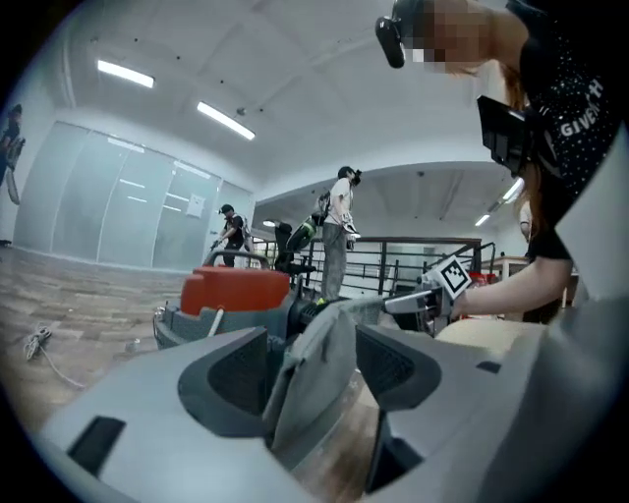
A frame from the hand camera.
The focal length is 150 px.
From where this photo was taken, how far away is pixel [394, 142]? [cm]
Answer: Pixel [394, 142] lies at roughly 209.5 cm from the camera.
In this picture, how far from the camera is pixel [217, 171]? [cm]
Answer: The depth of pixel [217, 171] is 311.5 cm.
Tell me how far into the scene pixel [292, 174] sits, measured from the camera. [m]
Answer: From the viewpoint of this photo, pixel [292, 174] is 3.446 m away.
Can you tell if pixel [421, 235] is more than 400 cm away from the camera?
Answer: yes
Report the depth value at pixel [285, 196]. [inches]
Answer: The estimated depth of pixel [285, 196] from the camera is 145.5 in.
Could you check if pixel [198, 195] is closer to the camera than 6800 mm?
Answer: yes
